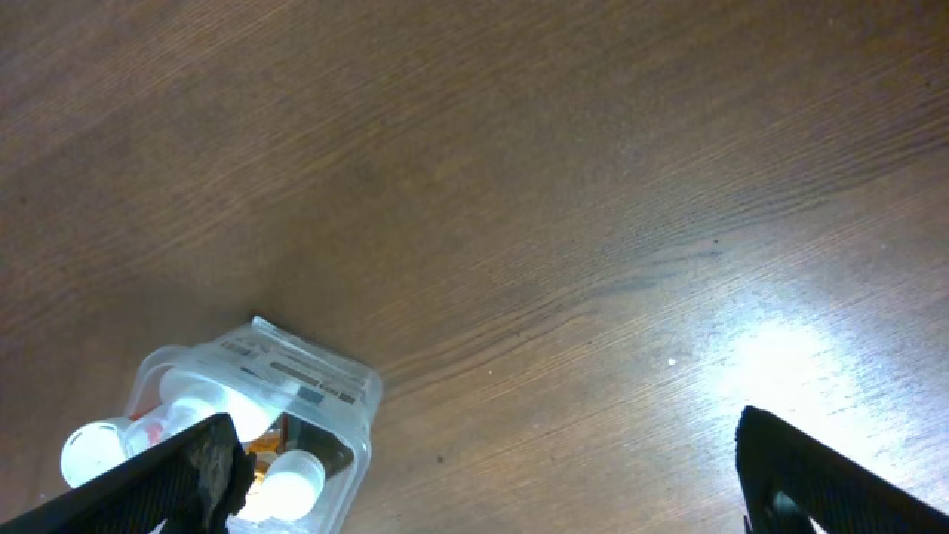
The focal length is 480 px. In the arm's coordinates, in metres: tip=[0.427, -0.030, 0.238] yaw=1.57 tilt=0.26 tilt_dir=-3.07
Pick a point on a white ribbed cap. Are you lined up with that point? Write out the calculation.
White ribbed cap: pixel (294, 479)
Where the gripper would land: (479, 254)
Error right in the image ≈ -0.100 m
Error up in the image ≈ -0.110 m
Image right, in the arm's axes = (cos(yaw), sin(yaw)) = (cos(1.57), sin(1.57)) = (0.001, 1.000)
Image up, in the arm's axes = (-sin(yaw), cos(yaw)) = (-1.000, 0.001)
Move = error right × image right + error up × image up = -0.100 × (0.001, 1.000) + (-0.110) × (-1.000, 0.001) = (0.110, -0.100) m
Goal = tip + move = (0.427, -0.030) + (0.110, -0.100) = (0.537, -0.130) m
Distance to move = √(0.110² + (-0.100)²) = 0.149 m
Lined up (within 0.02 m)? 0.149 ≥ 0.02, so no
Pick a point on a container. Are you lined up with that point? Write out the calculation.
Container: pixel (291, 376)
Where the gripper would land: (479, 254)
Error right in the image ≈ -0.120 m
Error up in the image ≈ -0.072 m
Image right, in the arm's axes = (cos(yaw), sin(yaw)) = (cos(1.57), sin(1.57)) = (0.001, 1.000)
Image up, in the arm's axes = (-sin(yaw), cos(yaw)) = (-1.000, 0.001)
Move = error right × image right + error up × image up = -0.120 × (0.001, 1.000) + (-0.072) × (-1.000, 0.001) = (0.072, -0.120) m
Goal = tip + move = (0.427, -0.030) + (0.072, -0.120) = (0.499, -0.150) m
Distance to move = √(0.072² + (-0.120)²) = 0.140 m
Lined up (within 0.02 m)? 0.140 ≥ 0.02, so no
